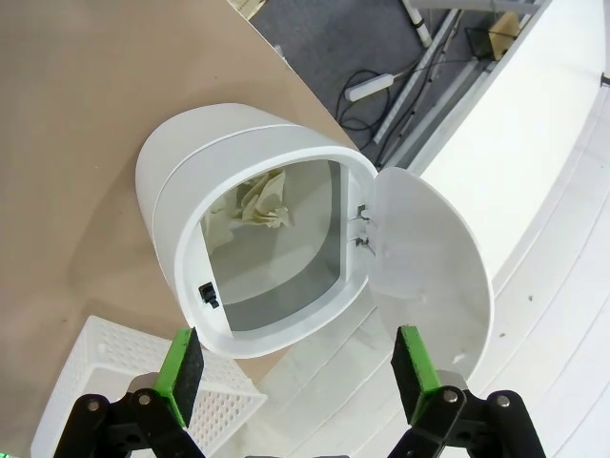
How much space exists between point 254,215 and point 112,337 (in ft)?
0.559

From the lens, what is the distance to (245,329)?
0.221 meters

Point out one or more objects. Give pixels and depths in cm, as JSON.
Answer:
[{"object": "open bin", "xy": [171, 180], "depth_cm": 17.0}, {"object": "lid", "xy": [429, 266], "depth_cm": 15.6}]

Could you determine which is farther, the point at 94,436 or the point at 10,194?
the point at 10,194

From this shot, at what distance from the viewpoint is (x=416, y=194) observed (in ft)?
0.494

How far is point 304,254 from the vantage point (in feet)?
0.935

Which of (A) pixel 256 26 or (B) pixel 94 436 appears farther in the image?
(A) pixel 256 26

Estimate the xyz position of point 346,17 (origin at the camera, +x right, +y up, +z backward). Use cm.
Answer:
(16.7, 88.9, -119.0)

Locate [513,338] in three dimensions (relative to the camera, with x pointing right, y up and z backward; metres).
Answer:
(0.792, -0.377, -1.116)

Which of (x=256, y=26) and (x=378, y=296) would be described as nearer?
(x=378, y=296)

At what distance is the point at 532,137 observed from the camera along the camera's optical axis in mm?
632

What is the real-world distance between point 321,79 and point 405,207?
50.15 inches

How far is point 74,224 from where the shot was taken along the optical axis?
0.233 metres

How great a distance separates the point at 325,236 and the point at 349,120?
1318 millimetres

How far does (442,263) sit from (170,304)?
0.271 meters

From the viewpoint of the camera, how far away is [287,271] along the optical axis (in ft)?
0.926

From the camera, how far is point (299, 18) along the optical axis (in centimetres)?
109.8

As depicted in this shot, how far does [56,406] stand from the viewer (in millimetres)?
257
